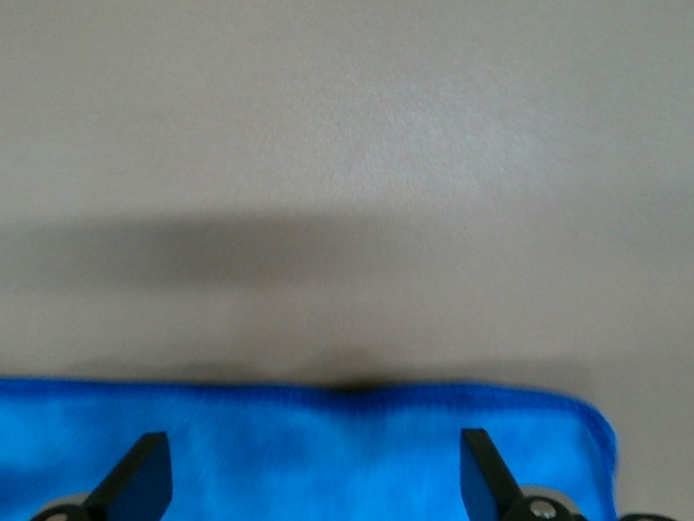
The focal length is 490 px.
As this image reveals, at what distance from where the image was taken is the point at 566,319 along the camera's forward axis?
203 millimetres

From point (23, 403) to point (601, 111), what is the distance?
0.859 ft

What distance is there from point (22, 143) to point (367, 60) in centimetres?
14.0

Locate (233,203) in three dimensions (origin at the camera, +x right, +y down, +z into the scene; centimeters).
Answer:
(-4.5, -2.3, 19.7)

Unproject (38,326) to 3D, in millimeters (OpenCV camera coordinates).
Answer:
(-128, 27, 203)

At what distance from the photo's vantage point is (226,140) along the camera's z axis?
19.3 cm

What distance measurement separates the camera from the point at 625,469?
0.690ft

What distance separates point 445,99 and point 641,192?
3.44 inches

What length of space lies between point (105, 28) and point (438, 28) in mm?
128

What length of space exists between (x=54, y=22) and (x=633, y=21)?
223mm

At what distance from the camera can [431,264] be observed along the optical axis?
20.0 centimetres

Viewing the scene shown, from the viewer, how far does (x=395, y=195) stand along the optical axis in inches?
7.73

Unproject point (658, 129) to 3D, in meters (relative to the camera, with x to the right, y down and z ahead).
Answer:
(0.123, -0.052, 0.193)

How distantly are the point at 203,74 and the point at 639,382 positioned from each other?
0.22 metres

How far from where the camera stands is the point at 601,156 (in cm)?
19.4

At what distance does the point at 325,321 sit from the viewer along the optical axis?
20.3cm

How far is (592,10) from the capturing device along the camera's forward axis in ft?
0.61

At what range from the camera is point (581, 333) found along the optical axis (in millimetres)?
203
